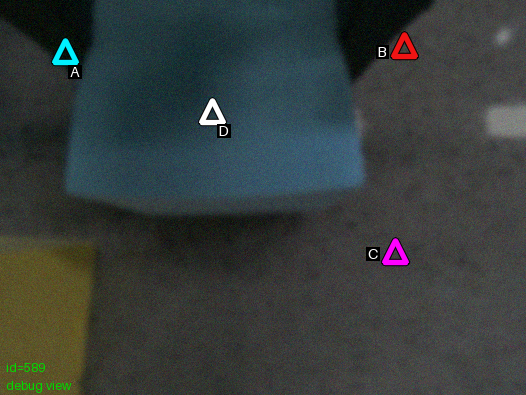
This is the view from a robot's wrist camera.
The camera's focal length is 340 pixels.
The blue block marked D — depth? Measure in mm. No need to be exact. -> Measured from the camera, the blue block marked D is 67 millimeters away.
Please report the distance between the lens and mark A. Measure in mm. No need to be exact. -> From the viewpoint of this photo, mark A is 68 millimeters away.
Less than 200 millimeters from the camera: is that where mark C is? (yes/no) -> Yes
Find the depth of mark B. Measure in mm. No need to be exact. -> Judging by eye, mark B is 138 millimeters from the camera.
